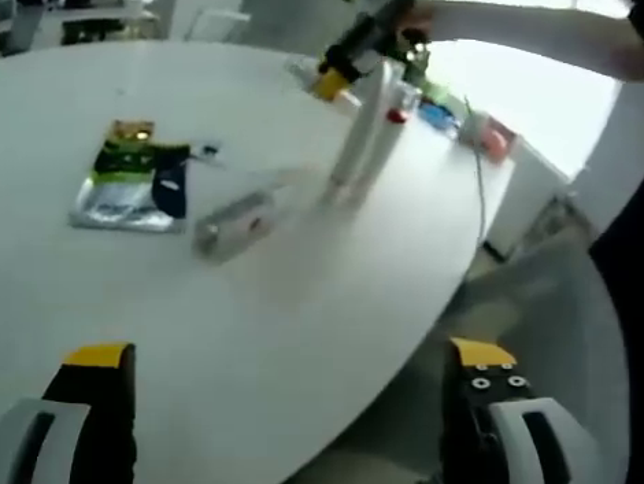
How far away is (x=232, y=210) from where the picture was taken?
0.252 meters

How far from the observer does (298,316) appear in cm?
23.6

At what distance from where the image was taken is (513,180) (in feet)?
6.371

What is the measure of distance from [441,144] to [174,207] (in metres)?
0.895

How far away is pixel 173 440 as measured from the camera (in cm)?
13.1

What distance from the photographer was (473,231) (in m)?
0.488

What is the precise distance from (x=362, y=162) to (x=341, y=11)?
9.544 feet

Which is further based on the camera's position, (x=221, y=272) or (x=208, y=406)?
(x=221, y=272)

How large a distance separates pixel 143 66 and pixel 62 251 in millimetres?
598

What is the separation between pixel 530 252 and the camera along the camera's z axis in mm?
291

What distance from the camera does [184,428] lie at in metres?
0.140

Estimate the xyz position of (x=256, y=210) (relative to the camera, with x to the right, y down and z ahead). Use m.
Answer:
(-0.060, -0.029, 0.266)

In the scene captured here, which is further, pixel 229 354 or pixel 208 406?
pixel 229 354

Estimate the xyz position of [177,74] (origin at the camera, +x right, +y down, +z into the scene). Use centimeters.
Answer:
(-32.9, -38.7, 53.4)

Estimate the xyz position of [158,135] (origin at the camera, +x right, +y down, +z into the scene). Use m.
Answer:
(-0.225, -0.146, 0.338)

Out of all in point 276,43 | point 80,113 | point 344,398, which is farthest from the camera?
point 276,43

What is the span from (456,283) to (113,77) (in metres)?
0.737

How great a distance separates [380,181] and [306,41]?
9.756 feet

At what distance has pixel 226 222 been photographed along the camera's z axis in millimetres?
238

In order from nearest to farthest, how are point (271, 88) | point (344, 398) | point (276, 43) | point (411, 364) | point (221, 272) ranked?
point (344, 398)
point (221, 272)
point (411, 364)
point (271, 88)
point (276, 43)

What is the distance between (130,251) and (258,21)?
3.789 m

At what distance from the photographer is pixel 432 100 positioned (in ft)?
4.187

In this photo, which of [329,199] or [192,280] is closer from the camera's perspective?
[192,280]
